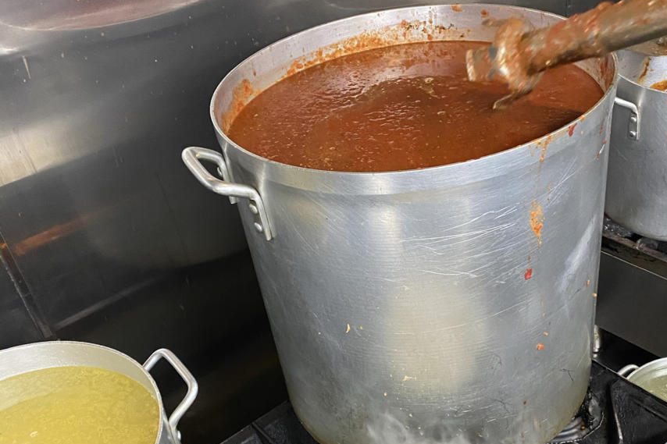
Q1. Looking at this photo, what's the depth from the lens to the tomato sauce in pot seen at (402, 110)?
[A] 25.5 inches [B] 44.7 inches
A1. B

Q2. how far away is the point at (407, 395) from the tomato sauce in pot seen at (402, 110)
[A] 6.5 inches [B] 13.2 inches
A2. B

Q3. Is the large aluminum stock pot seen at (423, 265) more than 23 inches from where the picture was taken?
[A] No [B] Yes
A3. B

